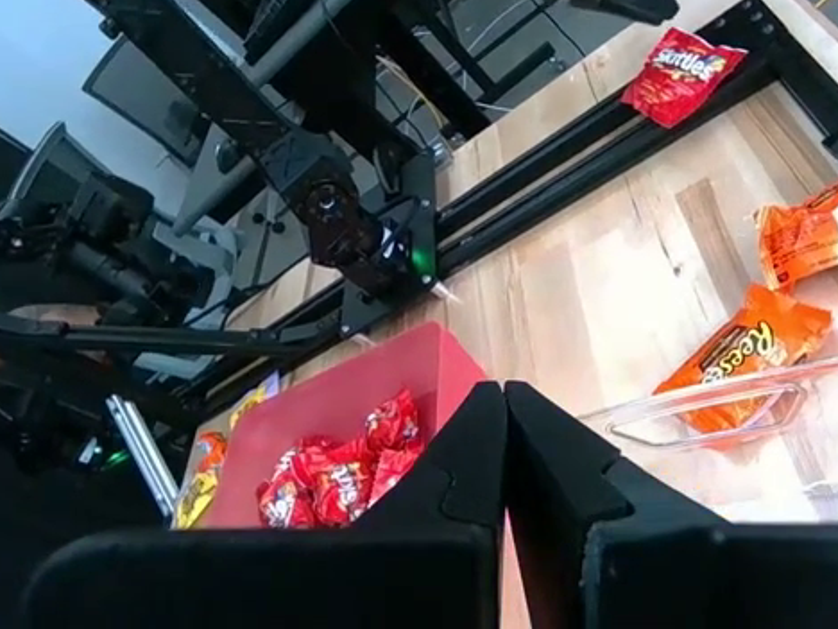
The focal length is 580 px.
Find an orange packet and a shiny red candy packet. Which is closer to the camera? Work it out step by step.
Orange packet: pixel (819, 232), depth ≈ 30.3 cm
Shiny red candy packet: pixel (393, 422), depth ≈ 44.8 cm
Comparison: 30.3 < 44.8
Answer: orange packet
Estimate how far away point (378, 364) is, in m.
0.466
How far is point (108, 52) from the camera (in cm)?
272.7
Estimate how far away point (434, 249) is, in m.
0.543
